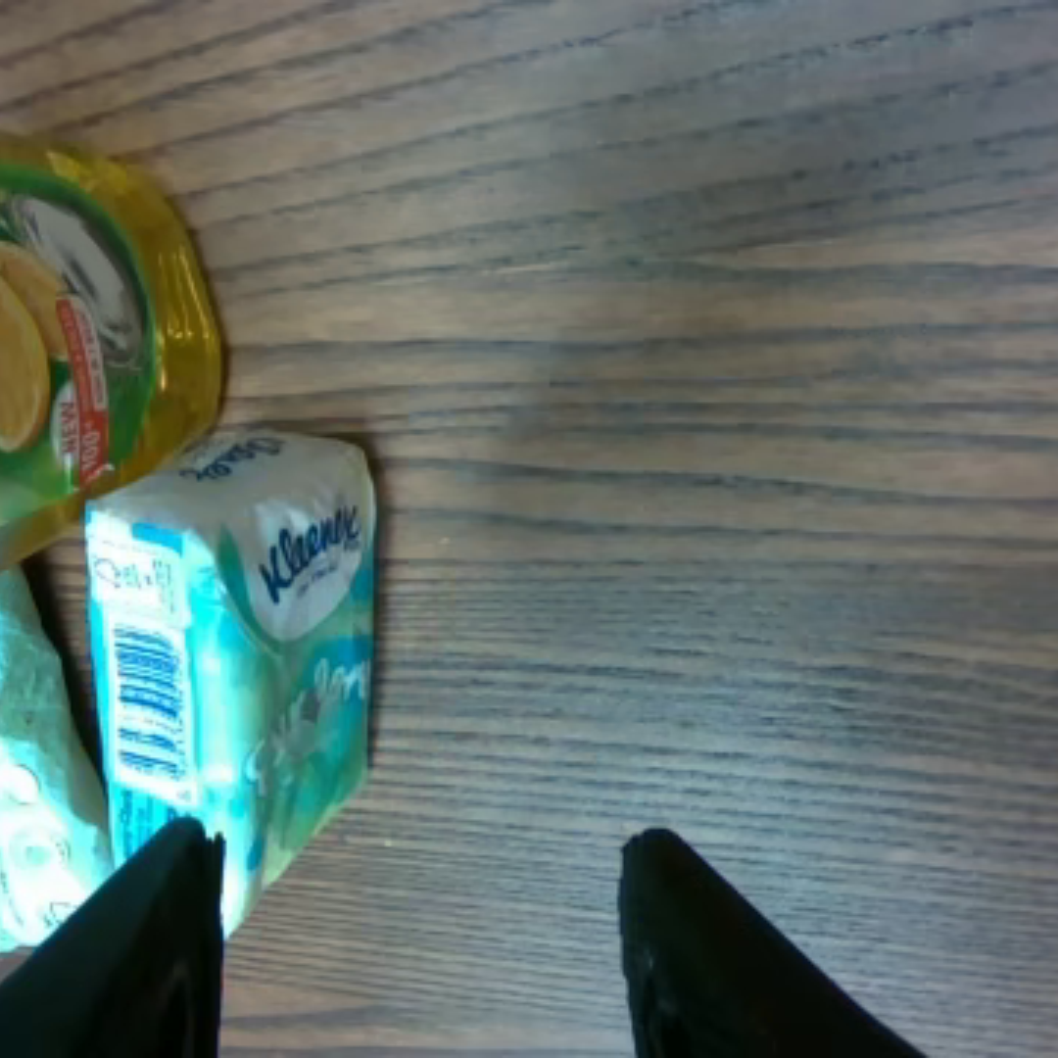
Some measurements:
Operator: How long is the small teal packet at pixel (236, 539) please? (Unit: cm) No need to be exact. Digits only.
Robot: 8
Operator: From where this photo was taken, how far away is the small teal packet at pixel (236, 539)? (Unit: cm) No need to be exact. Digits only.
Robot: 14
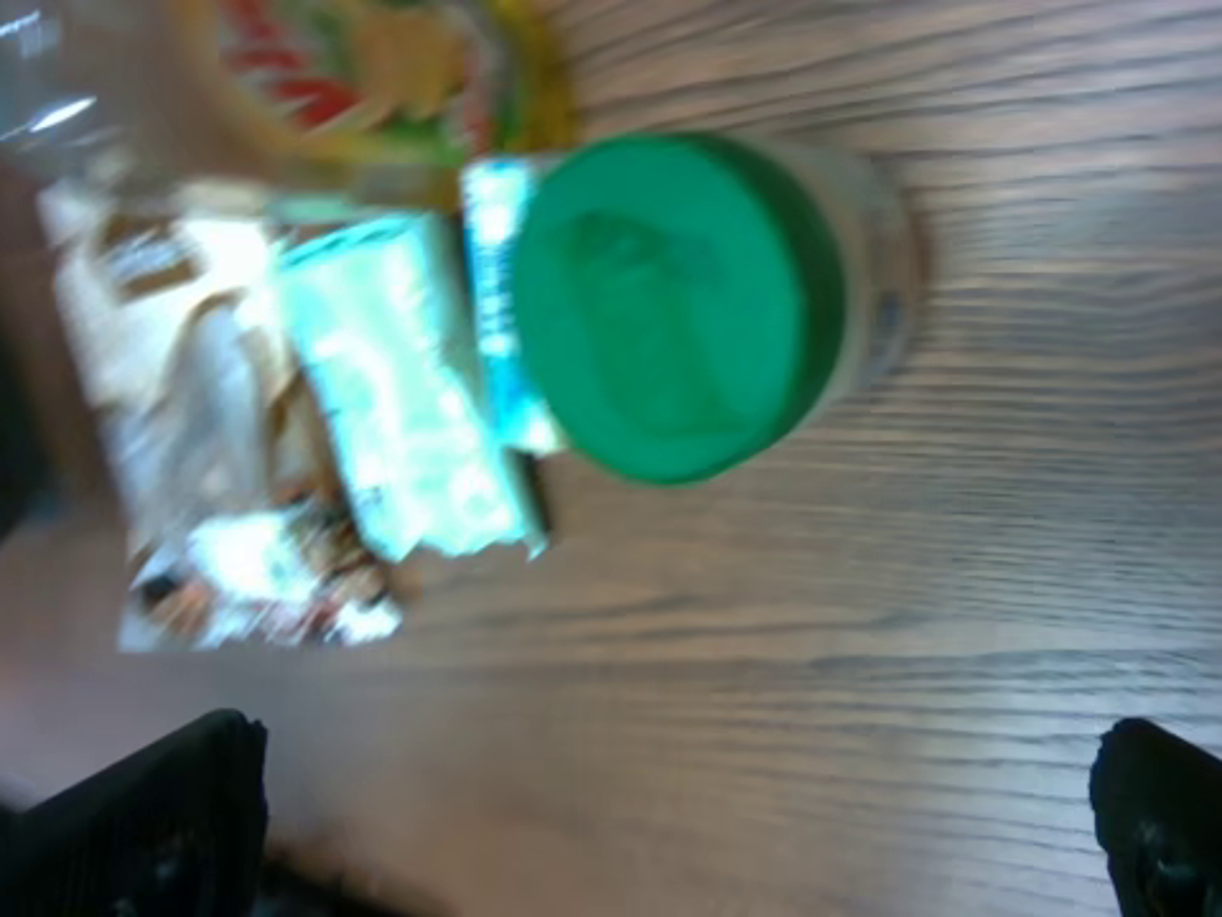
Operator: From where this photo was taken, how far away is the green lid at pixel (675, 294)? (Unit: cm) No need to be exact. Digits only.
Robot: 15
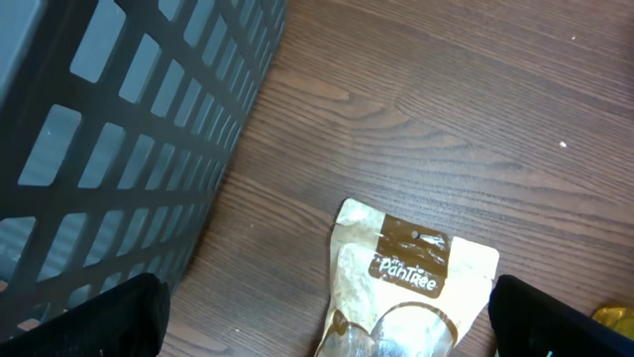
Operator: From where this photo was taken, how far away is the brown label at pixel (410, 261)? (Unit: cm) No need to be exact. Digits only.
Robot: 30
